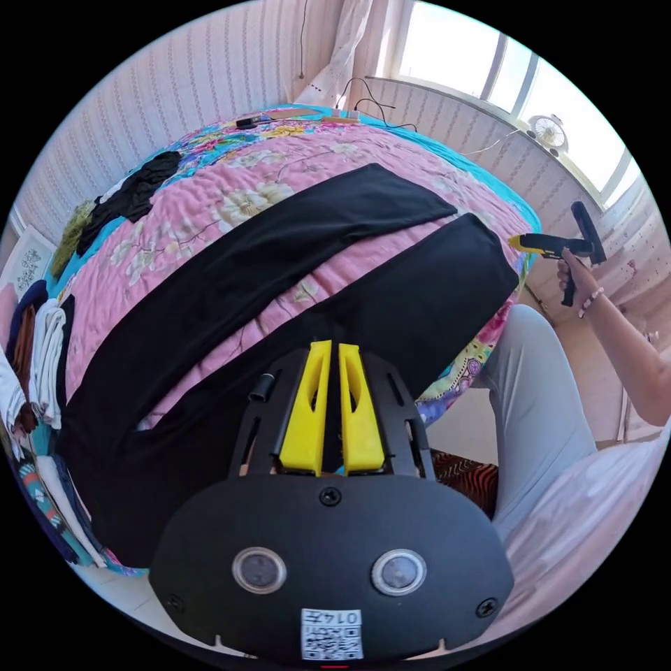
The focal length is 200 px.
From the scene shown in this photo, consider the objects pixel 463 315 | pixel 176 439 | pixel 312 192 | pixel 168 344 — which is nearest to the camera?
pixel 176 439

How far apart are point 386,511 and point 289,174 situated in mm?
521

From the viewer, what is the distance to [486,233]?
31.0 centimetres

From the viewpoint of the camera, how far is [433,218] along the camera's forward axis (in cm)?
30.2

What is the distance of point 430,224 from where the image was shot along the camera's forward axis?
0.300 metres

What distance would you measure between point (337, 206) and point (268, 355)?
266mm

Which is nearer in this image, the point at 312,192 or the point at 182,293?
the point at 182,293

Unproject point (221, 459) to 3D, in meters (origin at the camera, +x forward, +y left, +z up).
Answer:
(0.169, 0.126, -0.126)

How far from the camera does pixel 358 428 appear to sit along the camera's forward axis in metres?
0.072

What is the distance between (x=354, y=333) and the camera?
226mm

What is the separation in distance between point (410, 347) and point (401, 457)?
18.5 cm

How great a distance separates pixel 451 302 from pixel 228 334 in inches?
11.91

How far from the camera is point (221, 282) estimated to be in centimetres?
23.4

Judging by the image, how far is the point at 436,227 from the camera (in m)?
0.299

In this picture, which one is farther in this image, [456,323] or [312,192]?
[312,192]

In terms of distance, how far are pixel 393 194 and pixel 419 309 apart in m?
0.256

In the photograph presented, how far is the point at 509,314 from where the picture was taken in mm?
293

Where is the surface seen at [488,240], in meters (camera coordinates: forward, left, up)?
(0.305, -0.311, 0.211)

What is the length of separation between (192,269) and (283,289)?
159 mm

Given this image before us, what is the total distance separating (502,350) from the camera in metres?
0.281

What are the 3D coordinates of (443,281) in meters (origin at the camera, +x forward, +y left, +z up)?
(0.261, -0.155, 0.091)

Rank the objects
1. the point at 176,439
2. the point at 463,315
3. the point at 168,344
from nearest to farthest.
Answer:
the point at 176,439, the point at 168,344, the point at 463,315

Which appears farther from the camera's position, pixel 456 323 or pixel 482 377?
pixel 482 377
